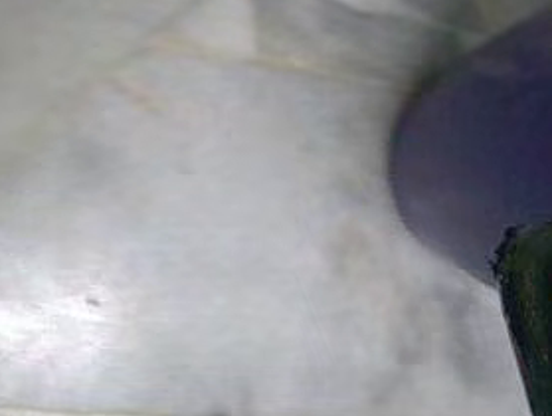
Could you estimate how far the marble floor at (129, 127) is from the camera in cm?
63.2 centimeters
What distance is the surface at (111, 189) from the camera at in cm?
63.0 centimeters
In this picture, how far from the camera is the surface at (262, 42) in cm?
66.6 centimeters
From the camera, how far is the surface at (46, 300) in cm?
61.1 centimeters
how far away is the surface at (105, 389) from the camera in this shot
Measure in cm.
63.3 centimeters
